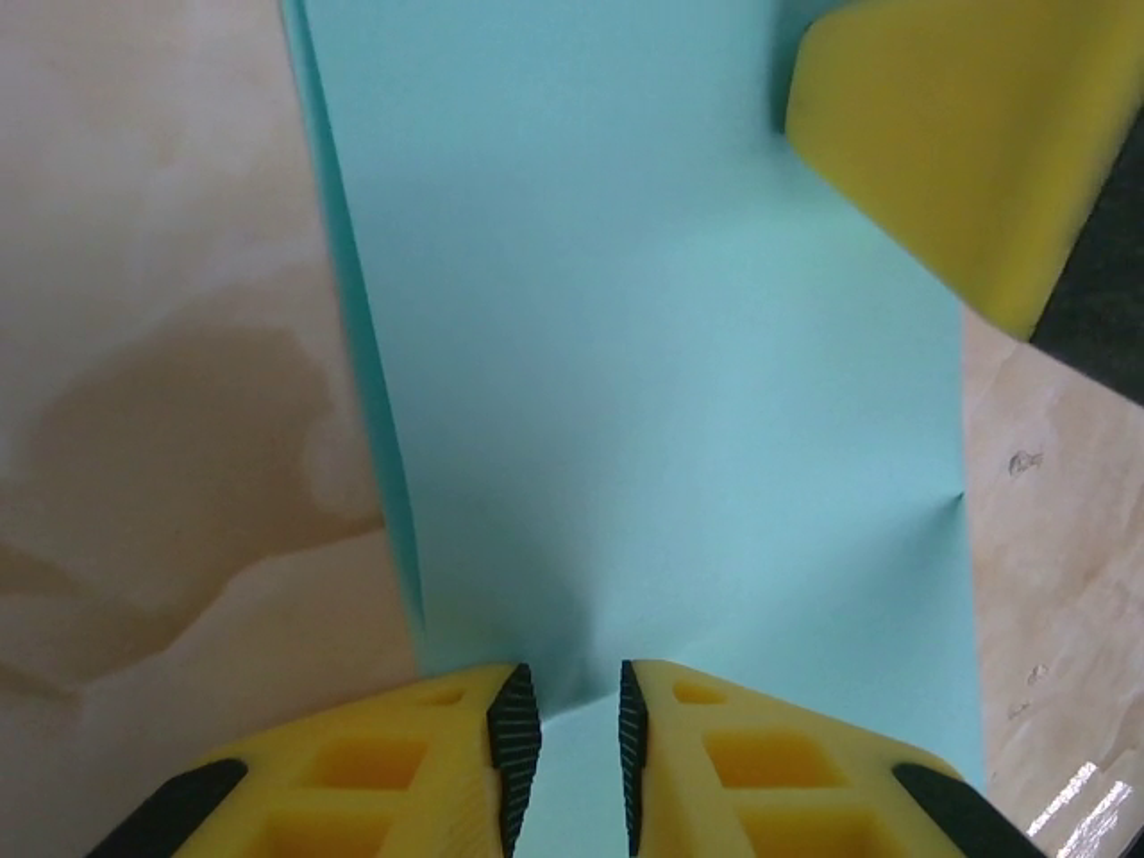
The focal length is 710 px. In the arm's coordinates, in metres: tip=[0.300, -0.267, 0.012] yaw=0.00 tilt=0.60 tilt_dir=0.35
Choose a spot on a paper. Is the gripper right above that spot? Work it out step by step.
Paper: pixel (672, 376)
Spot straight below the gripper: (558, 684)
Error right in the image ≈ 0.017 m
Error up in the image ≈ 0.041 m
Image right, in the arm's axes = (cos(yaw), sin(yaw)) = (cos(0.00), sin(0.00)) = (1.000, 0.000)
Image up, in the arm's axes = (-sin(yaw), cos(yaw)) = (0.000, 1.000)
Move = error right × image right + error up × image up = 0.017 × (1.000, 0.000) + 0.041 × (0.000, 1.000) = (0.017, 0.041) m
Target = tip + move = (0.300, -0.267) + (0.017, 0.041) = (0.317, -0.226) m
Distance to move = √(0.017² + 0.041²) = 0.044 m
Lined up (within 0.02 m)? 0.044 ≥ 0.02, so no
